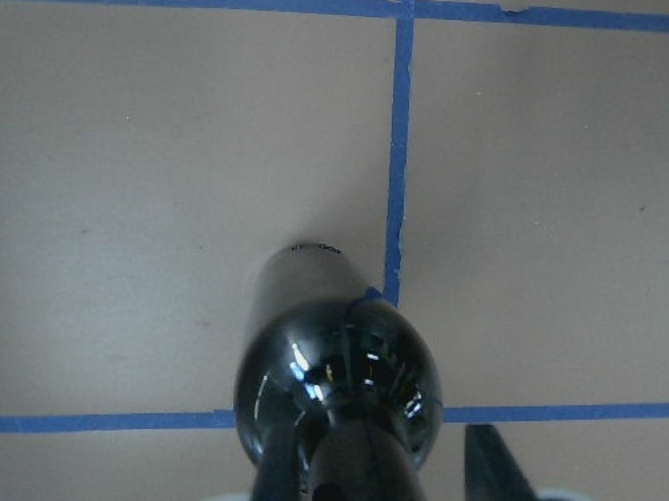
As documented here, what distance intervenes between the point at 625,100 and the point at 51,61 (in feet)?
1.069

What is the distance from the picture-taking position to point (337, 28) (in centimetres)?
33.7

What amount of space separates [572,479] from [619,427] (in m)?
0.045

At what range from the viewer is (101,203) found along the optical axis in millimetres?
342

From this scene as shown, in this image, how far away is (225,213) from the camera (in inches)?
13.77

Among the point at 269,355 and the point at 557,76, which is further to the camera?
the point at 557,76

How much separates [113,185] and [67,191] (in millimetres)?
25

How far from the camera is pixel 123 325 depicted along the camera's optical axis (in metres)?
0.356

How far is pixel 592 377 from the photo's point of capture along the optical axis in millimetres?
391

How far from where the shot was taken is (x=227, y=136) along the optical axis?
0.342 m

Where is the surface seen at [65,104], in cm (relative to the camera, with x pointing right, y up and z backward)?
(-14.5, 7.9, -33.1)

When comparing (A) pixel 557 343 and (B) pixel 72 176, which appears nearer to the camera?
(B) pixel 72 176

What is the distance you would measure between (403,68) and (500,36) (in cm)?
5.9

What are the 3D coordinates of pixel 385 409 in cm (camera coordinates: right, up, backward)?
(1.5, -4.6, -17.9)

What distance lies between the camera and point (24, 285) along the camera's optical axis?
34.6 centimetres

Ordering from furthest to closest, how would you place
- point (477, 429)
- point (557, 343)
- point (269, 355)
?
point (557, 343) → point (269, 355) → point (477, 429)

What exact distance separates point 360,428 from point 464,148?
0.230m

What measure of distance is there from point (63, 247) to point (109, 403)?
95 millimetres

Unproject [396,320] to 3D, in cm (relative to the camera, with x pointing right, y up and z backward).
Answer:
(2.1, -2.4, -21.4)

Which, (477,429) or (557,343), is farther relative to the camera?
(557,343)

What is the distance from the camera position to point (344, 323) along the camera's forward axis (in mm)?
205

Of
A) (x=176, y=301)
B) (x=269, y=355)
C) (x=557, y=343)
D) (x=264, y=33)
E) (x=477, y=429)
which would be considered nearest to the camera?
(x=477, y=429)

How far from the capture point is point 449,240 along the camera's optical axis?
0.366 metres
